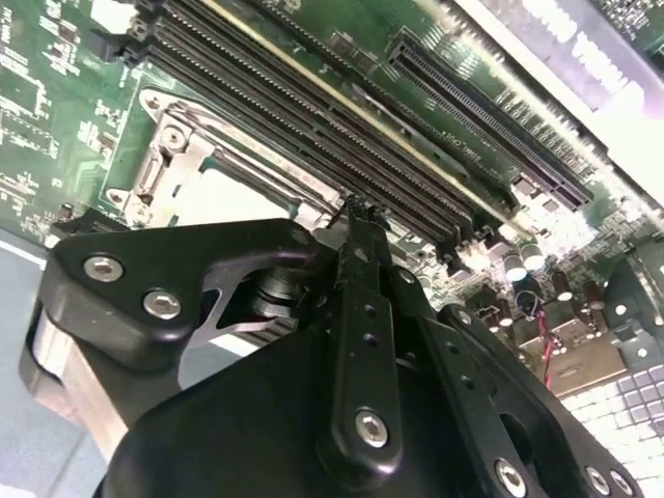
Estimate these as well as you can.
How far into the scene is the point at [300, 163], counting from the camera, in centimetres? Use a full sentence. The camera sees the point at [300, 163] at a depth of 15.9 centimetres.
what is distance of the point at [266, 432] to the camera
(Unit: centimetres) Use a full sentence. The z-distance from the camera to the point at [266, 432] is 6.2 centimetres.
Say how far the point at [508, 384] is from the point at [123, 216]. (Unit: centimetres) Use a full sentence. The segment joining the point at [508, 384] and the point at [123, 216] has a length of 17.5 centimetres.
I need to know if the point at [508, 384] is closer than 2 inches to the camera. No
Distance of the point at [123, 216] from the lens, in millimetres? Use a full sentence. The camera sees the point at [123, 216] at a depth of 192 millimetres.
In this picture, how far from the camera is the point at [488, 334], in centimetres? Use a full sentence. Looking through the camera, the point at [488, 334] is about 11.3 centimetres away.
